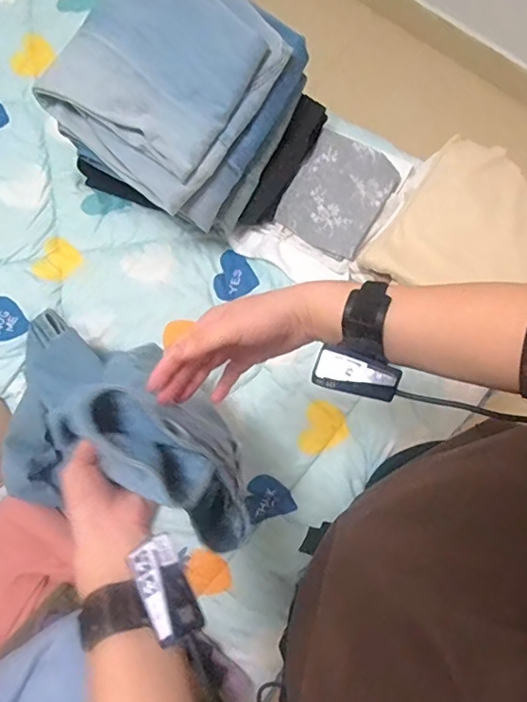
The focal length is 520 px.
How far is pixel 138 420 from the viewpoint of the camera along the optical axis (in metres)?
0.422

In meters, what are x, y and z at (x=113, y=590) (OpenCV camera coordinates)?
(-0.107, 0.172, 0.375)

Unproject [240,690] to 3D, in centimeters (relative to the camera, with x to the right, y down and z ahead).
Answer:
(-3.4, 50.7, 76.8)

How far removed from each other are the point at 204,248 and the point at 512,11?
1106mm

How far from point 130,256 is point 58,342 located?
0.233 meters

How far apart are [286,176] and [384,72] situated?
1.090 m

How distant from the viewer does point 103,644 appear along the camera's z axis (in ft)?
1.162

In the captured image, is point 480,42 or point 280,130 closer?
point 280,130

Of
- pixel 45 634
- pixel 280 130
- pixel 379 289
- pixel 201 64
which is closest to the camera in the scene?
pixel 379 289

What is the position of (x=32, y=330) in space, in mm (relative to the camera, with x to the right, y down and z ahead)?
(-382, -32, 893)

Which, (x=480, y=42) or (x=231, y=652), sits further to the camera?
(x=480, y=42)

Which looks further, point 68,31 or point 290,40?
point 68,31

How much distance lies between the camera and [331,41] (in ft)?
5.690

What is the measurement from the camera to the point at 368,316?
0.425m

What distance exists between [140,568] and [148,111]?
60.7 centimetres

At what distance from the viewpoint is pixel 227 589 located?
790mm

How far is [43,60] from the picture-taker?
0.992 meters

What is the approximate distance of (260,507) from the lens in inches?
31.34

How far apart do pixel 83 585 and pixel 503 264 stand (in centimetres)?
72.9

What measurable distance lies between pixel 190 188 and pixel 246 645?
0.685 m

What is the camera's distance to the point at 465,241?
0.813 meters

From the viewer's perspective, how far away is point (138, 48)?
737 mm

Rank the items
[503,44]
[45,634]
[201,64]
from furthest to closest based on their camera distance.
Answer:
[503,44]
[201,64]
[45,634]
